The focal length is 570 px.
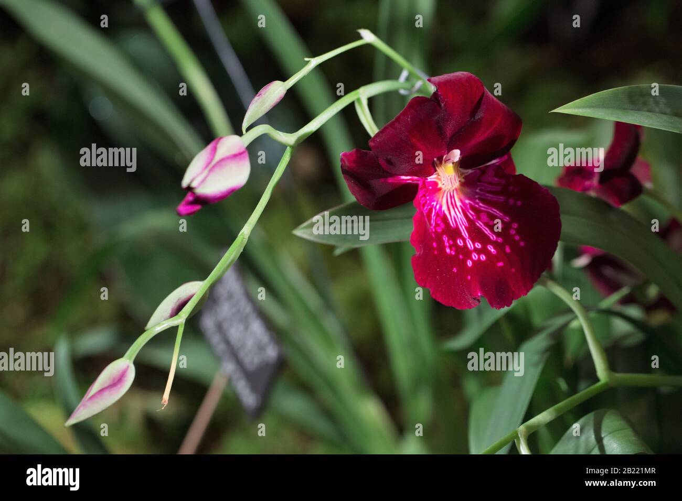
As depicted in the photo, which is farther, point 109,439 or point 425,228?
point 109,439

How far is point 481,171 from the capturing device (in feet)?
0.81

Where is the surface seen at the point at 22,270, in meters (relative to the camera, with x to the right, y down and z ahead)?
(-0.49, 0.03, 0.88)

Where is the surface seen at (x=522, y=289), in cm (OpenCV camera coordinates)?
(8, 2, 24)

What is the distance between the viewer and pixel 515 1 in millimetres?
567

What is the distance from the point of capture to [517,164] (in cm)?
53

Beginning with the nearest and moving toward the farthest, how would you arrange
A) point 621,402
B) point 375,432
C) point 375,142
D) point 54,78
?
point 375,142, point 621,402, point 375,432, point 54,78

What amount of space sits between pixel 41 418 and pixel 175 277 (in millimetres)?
282

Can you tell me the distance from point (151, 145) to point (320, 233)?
1.64 feet

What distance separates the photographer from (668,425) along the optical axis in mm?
330

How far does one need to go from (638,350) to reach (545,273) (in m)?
0.09

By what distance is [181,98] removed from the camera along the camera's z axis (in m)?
0.79

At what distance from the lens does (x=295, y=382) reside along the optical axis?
2.81 feet

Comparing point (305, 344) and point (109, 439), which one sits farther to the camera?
point (109, 439)

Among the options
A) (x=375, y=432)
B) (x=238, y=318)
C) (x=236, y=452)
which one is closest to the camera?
(x=238, y=318)

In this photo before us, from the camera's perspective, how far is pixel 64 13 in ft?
1.94

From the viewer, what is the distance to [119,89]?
59 cm

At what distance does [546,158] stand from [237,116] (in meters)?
0.47

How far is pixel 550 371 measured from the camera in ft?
1.02

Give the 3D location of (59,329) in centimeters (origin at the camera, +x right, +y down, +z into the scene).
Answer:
(-31, 9, 63)

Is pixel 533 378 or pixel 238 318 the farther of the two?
pixel 238 318

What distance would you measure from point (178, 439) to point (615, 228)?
0.73 meters

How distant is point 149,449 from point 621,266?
702mm
